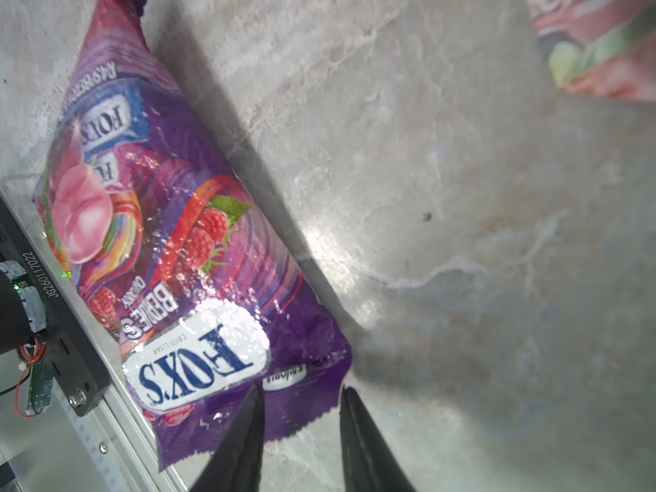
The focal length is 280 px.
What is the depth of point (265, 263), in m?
0.094
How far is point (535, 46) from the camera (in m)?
0.062
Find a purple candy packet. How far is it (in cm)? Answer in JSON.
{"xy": [180, 265], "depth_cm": 9.8}
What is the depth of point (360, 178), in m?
0.088
